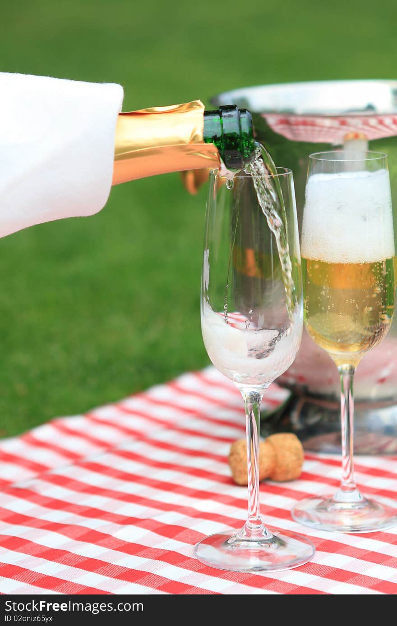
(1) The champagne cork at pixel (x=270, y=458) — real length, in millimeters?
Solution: Roughly 49mm.
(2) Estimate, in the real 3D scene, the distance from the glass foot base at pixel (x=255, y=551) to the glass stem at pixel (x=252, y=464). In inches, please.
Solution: That's roughly 2.0in.
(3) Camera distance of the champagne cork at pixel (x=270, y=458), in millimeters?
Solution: It's about 857mm away.
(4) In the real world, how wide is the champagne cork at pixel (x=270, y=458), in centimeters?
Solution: I'd put it at 2.8cm.
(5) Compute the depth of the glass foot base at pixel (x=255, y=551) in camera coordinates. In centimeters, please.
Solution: Depth: 73.9cm.
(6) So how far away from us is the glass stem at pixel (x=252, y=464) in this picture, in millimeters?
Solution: It's about 736mm away.
